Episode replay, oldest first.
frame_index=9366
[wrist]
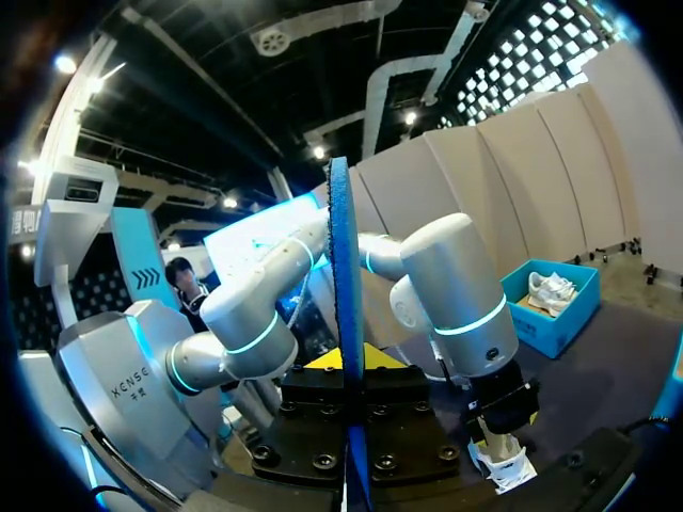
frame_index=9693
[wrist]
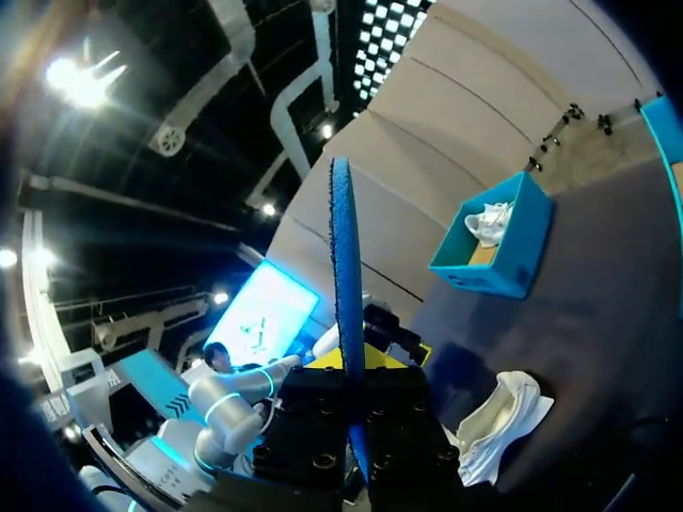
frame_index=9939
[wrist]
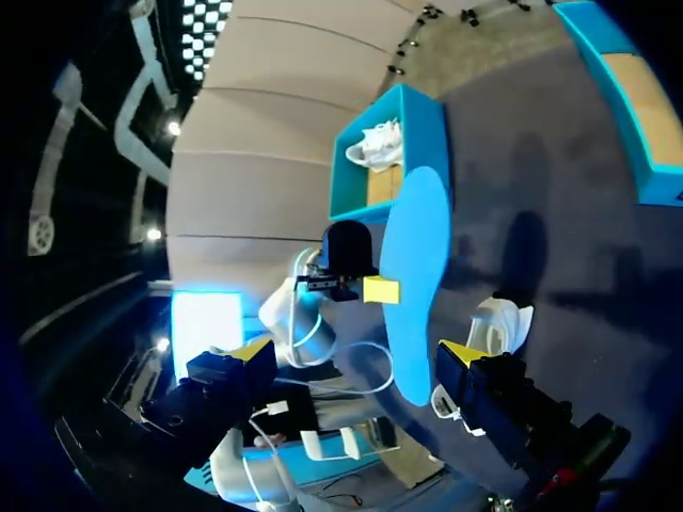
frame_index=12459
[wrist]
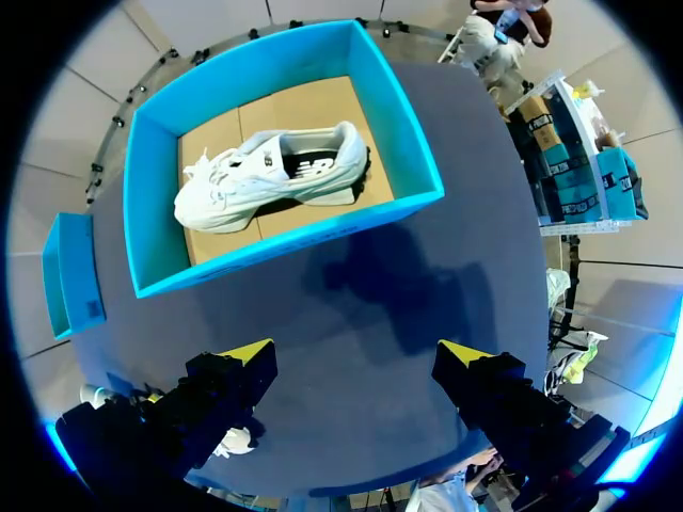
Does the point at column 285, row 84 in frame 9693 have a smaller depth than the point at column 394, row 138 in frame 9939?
no

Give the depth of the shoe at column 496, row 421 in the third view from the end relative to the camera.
approximately 0.26 m

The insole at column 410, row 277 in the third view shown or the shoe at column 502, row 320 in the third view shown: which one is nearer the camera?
the insole

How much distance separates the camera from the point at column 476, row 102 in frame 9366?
approximately 3.40 m

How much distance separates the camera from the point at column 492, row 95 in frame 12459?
approximately 0.84 m

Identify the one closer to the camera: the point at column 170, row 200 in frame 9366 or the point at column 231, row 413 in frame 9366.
the point at column 231, row 413 in frame 9366

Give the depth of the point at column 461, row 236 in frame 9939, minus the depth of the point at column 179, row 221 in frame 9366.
-3.77 m

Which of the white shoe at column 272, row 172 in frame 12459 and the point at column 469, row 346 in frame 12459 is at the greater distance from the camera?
the point at column 469, row 346 in frame 12459

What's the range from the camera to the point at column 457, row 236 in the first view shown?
approximately 0.20 m

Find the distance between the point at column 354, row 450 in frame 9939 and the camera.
approximately 1.49 m

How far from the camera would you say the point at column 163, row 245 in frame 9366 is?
approximately 4.01 m

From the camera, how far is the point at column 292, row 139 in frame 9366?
approximately 4.41 m

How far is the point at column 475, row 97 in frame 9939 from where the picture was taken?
approximately 0.36 m

